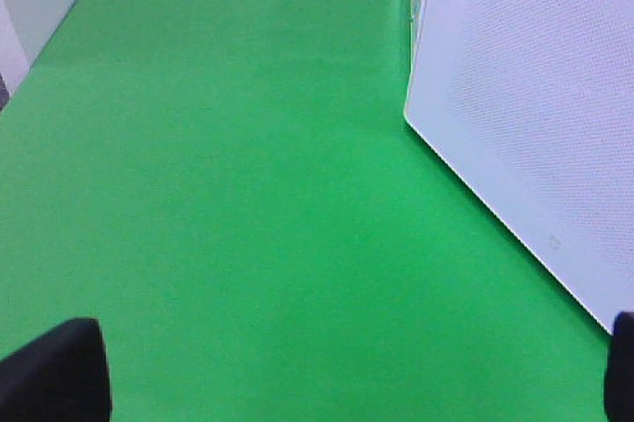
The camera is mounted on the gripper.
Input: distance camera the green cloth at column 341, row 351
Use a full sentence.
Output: The range from the camera to the green cloth at column 341, row 351 is 40.9 centimetres.
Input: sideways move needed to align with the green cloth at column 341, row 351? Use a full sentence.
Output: The sideways correction needed to align the end effector with the green cloth at column 341, row 351 is 0.9 centimetres left.
